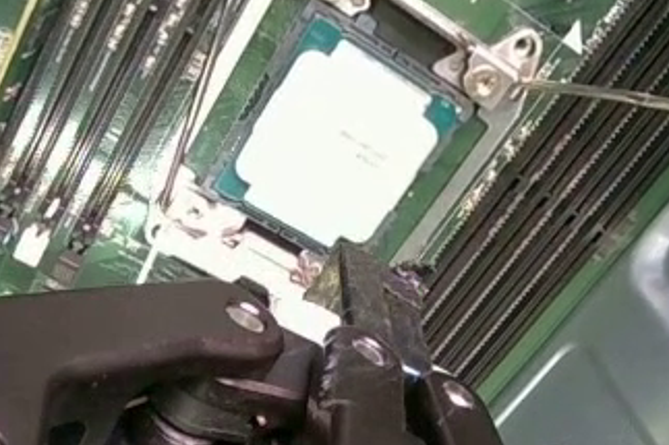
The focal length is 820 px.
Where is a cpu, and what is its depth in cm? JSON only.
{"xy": [342, 131], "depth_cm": 21.1}
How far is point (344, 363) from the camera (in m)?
0.115
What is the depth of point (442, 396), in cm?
12.7
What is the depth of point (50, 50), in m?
0.202
